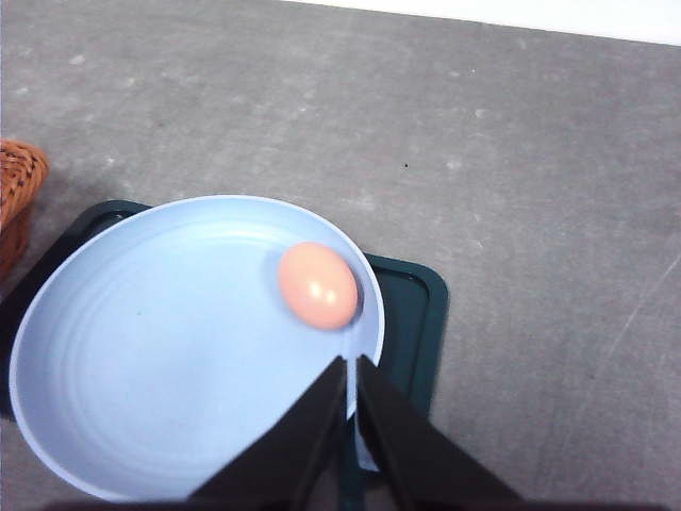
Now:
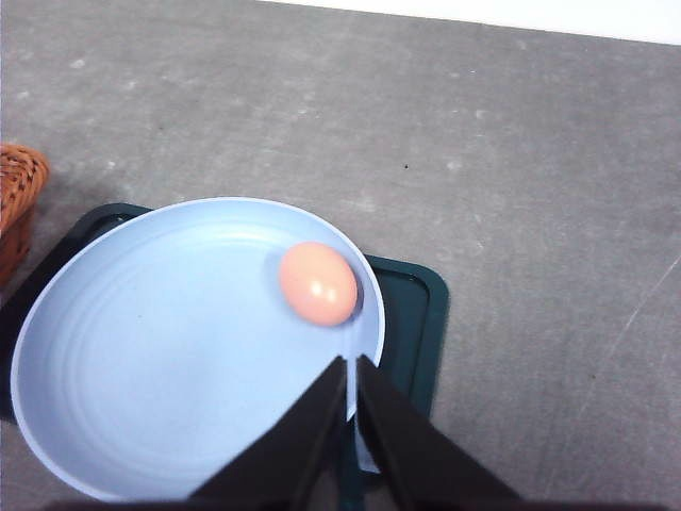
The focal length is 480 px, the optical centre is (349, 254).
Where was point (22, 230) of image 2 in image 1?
[21, 226]
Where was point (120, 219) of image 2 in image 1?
[119, 216]
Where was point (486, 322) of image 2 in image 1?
[486, 321]
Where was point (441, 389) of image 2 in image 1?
[440, 388]
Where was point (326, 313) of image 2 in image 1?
[325, 315]
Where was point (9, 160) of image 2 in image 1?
[7, 156]
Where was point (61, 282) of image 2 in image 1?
[60, 280]
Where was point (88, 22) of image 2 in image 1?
[88, 18]
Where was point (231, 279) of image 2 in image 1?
[231, 277]
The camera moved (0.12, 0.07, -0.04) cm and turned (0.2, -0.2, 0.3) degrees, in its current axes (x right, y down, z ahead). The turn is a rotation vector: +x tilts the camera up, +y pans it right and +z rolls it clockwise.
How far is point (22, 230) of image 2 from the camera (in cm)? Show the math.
Same point in image 1: (21, 226)
Lens distortion: small
Corrected for the turn = (21, 226) rotated by (-0.2, 0.2, -0.3) degrees = (23, 229)
Parallax in x = 23 - 22 = 1 px, too small to triangulate
Estimated depth ~ 32.2 cm
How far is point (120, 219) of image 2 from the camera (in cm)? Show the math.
Same point in image 1: (119, 216)
Lens distortion: small
Corrected for the turn = (119, 216) rotated by (-0.2, 0.2, -0.3) degrees = (121, 219)
Parallax in x = 121 - 120 = 1 px, too small to triangulate
Estimated depth ~ 36.0 cm
